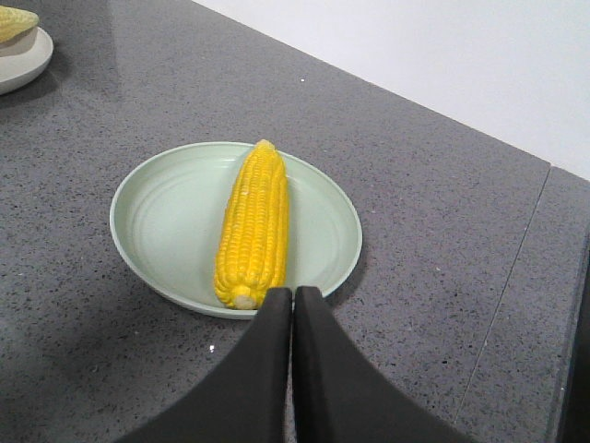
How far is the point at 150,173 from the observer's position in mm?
370

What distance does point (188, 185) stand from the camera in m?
0.382

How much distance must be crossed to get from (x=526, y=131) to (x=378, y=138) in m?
0.206

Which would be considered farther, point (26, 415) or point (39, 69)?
point (39, 69)

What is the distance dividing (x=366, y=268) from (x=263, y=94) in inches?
10.67

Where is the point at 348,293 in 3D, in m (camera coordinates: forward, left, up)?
(0.334, -0.039, -0.062)

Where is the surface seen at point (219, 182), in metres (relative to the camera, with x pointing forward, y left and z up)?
(0.393, 0.064, 0.022)

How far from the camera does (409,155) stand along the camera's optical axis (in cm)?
49.7

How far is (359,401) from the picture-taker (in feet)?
0.231

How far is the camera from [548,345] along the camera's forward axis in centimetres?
33.5

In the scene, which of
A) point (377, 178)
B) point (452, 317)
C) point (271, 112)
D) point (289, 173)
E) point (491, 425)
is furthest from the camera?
point (271, 112)

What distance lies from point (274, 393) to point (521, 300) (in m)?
0.346

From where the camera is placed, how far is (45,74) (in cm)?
47.8

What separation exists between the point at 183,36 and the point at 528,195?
0.465 metres

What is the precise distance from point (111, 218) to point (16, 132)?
16.2 centimetres

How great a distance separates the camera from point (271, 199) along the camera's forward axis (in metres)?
0.344

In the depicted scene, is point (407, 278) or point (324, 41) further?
point (324, 41)

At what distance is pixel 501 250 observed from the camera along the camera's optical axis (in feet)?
1.334

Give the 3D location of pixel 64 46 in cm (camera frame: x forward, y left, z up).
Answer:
(52.9, 26.4, 18.5)

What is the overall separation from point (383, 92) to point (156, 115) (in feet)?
0.958

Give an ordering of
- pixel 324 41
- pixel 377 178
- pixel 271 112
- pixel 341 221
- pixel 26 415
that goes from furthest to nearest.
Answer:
pixel 324 41
pixel 271 112
pixel 377 178
pixel 341 221
pixel 26 415

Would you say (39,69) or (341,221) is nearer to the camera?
(341,221)

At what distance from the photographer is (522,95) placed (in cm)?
56.1
